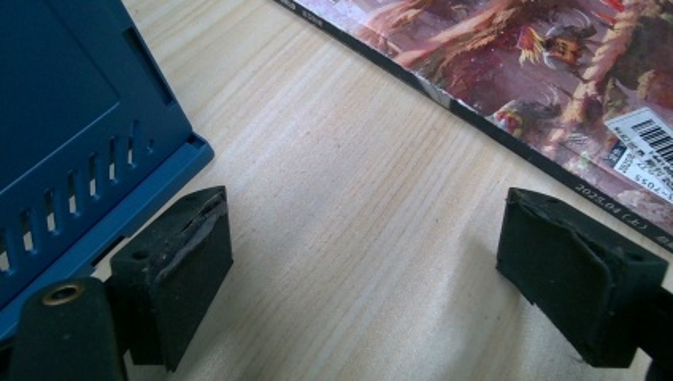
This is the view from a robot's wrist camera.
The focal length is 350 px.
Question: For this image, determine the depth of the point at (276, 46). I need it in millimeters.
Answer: 144 mm

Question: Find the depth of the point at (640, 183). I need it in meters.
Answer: 0.115 m

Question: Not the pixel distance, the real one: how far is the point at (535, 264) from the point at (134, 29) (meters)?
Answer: 0.115 m

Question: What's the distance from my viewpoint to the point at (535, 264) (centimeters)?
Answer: 8.0 cm

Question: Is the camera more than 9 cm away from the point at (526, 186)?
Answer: yes

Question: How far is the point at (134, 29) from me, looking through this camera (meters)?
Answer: 0.088 m

